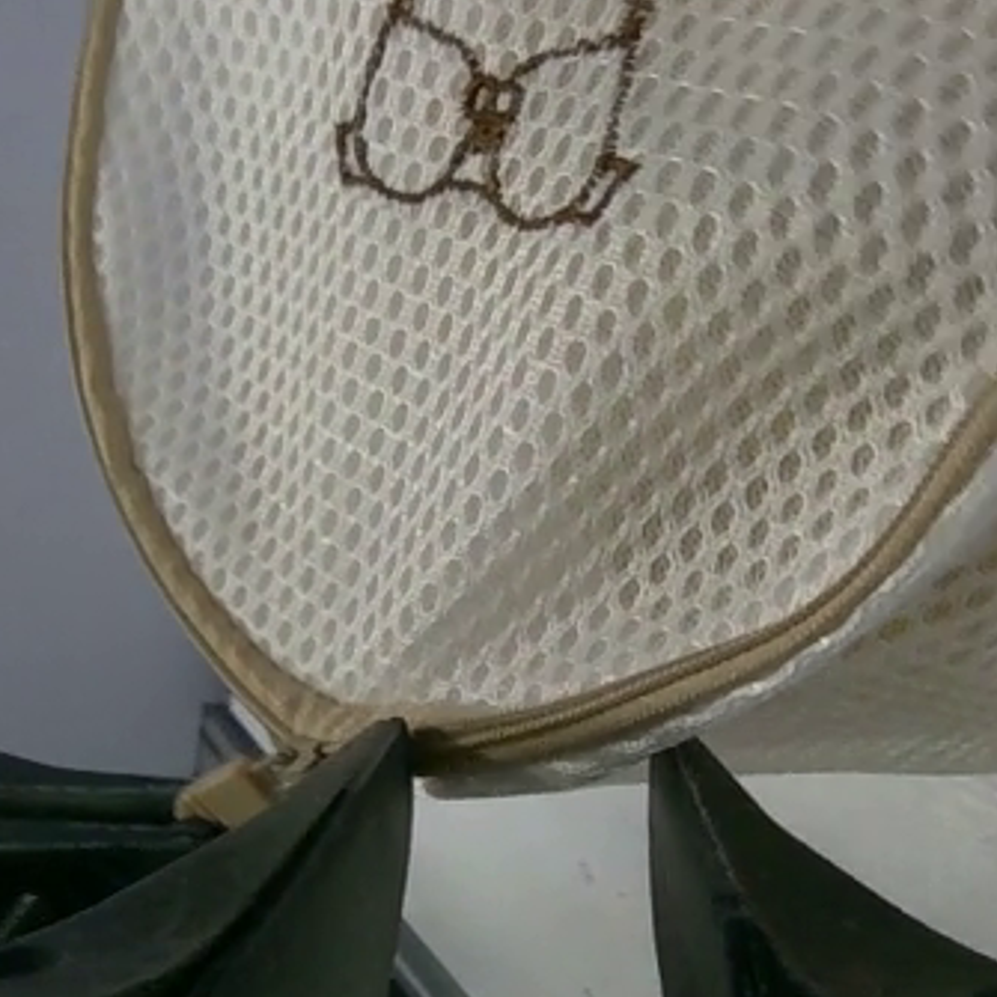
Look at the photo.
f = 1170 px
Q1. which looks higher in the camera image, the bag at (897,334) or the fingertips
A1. In the camera image, the bag at (897,334) appears higher than the fingertips.

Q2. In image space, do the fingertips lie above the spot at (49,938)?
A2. Yes.

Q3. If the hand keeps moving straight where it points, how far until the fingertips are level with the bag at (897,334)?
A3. 0.9 cm or so.

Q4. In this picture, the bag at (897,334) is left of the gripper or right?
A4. The bag at (897,334)? right.

